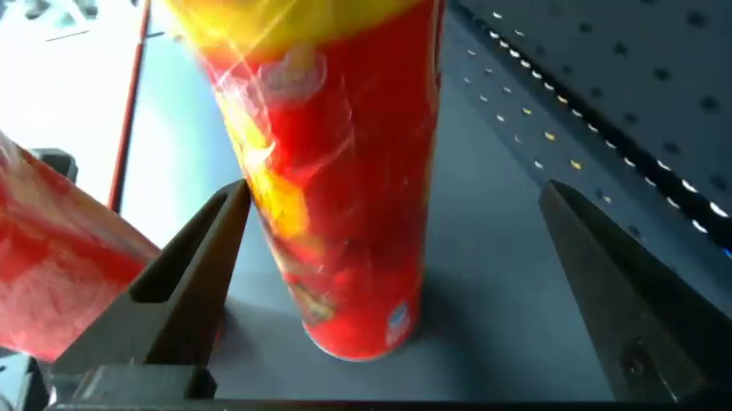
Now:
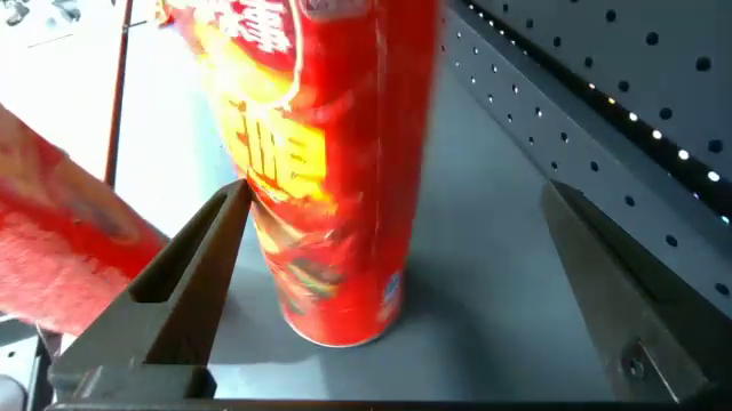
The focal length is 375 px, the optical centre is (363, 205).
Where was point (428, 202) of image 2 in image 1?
[434, 225]
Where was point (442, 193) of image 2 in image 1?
[448, 216]
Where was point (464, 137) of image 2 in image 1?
[472, 158]
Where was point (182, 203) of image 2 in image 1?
hidden
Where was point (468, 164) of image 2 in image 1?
[475, 187]
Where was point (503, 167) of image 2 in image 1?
[511, 190]
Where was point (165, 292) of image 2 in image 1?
on the gripper
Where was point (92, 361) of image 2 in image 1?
on the gripper
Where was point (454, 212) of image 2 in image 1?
[460, 236]
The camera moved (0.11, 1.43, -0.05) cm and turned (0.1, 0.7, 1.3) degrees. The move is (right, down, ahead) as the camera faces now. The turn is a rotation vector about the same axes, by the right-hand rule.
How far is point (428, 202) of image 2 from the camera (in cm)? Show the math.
In image 1: (434, 225)
Lens distortion: small
Without the rotation = (434, 225) rotated by (-0.1, -0.7, -1.3) degrees = (430, 224)
Shift in y = 224 - 202 = 22 px
Pixels from centre = 224 - 205 = 19 px
Depth = (focal length × move down - pixels from centre × move ahead) / shift = (375 × 1.43 - 19 × (-0.05)) / 22 = (536.25 - (-0.95)) / 22 = 537.2 / 22 = 24.4 cm
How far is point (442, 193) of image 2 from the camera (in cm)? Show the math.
In image 1: (448, 216)
Lens distortion: small
Without the rotation = (448, 216) rotated by (-0.1, -0.7, -1.3) degrees = (443, 215)
Shift in y = 215 - 193 = 22 px
Pixels from centre = 215 - 205 = 10 px
Depth = (focal length × move down - pixels from centre × move ahead) / shift = (375 × 1.43 - 10 × (-0.05)) / 22 = (536.25 - (-0.5)) / 22 = 536.75 / 22 = 24.4 cm
